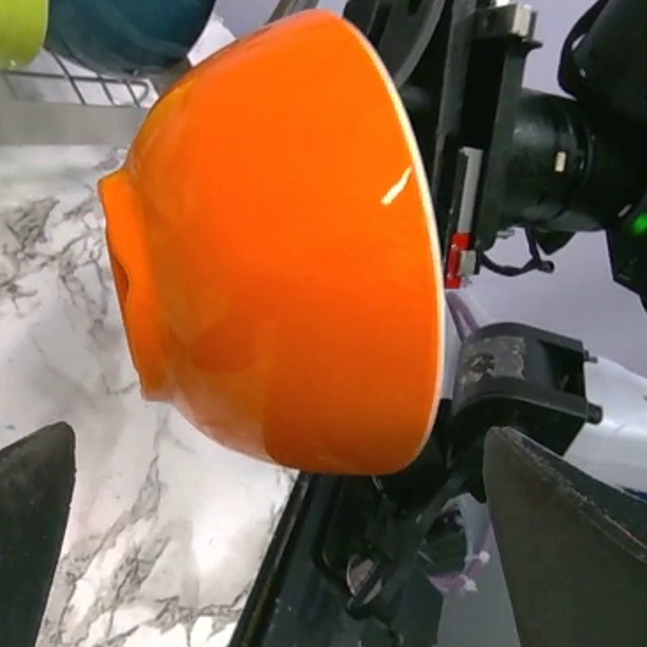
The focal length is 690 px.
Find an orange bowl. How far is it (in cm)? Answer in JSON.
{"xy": [274, 249], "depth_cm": 13.7}
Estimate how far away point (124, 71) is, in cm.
34.6
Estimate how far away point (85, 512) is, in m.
0.31
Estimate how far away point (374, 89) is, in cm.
13.5
